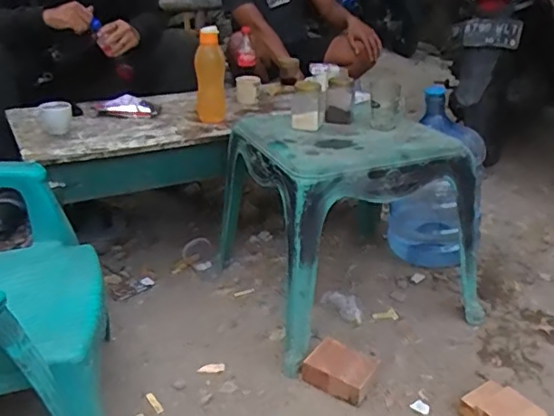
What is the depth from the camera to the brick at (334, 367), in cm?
120.0
